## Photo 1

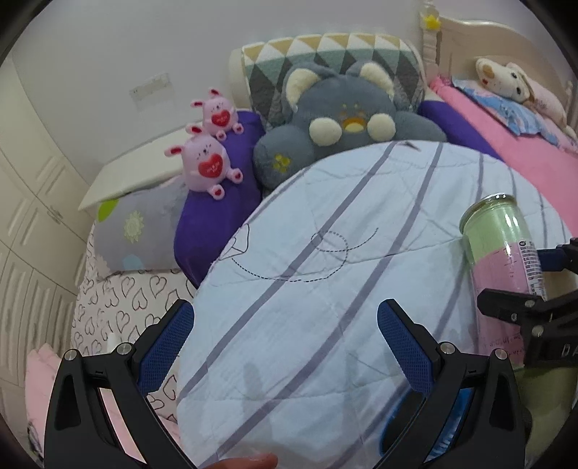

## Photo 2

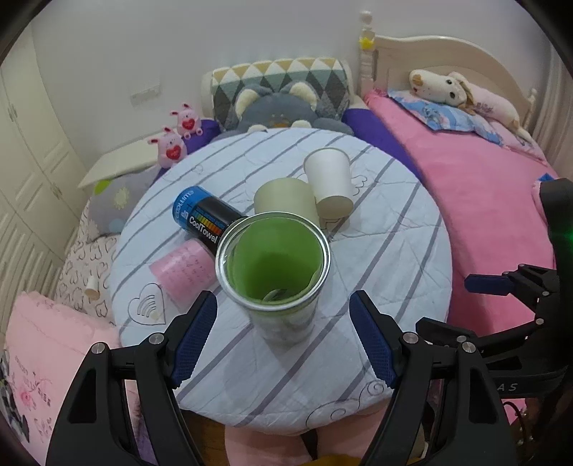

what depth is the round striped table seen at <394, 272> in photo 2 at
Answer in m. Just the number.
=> 0.241
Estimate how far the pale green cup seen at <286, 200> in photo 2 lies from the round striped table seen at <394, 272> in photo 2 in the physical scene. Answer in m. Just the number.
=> 0.154
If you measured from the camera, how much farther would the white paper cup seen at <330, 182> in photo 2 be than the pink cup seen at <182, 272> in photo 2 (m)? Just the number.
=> 0.055
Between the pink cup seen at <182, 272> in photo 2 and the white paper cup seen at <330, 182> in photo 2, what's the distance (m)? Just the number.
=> 0.205
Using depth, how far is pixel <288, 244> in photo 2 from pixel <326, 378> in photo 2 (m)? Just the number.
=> 0.142
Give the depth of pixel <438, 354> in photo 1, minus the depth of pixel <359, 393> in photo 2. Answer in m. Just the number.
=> -0.109
